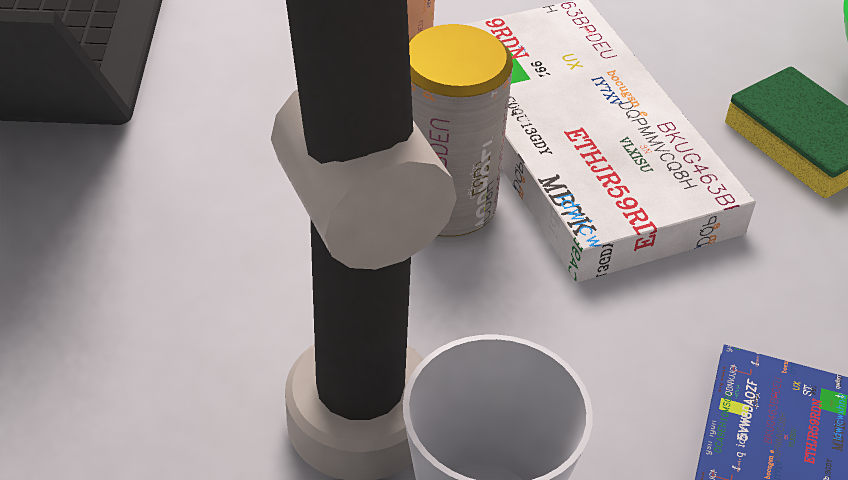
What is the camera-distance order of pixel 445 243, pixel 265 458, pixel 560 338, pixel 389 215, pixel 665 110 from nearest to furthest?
pixel 389 215 → pixel 265 458 → pixel 560 338 → pixel 445 243 → pixel 665 110

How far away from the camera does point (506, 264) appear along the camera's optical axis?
0.78m

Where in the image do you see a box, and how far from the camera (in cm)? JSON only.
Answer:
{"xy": [606, 147], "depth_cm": 81.8}

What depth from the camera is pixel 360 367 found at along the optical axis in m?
0.62

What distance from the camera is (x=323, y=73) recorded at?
1.609 ft

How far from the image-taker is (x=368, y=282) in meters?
0.58

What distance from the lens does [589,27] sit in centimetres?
90.8

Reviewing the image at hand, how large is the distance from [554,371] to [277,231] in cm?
24.7

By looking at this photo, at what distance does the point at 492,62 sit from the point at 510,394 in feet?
0.66

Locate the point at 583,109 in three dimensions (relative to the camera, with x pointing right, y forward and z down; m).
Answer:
(0.107, 0.844, -0.087)

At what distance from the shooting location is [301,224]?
2.627 ft

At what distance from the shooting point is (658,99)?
0.85m

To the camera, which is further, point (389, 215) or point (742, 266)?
point (742, 266)

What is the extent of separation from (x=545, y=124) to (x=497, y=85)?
12.0 cm

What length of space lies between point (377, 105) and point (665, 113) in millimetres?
387

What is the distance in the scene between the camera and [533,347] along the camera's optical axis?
61.9 cm

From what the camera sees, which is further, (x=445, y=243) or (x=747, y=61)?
(x=747, y=61)

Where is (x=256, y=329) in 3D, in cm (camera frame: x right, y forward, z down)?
(-9.8, 74.0, 5.2)

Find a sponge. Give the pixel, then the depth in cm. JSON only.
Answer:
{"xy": [796, 128], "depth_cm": 84.6}
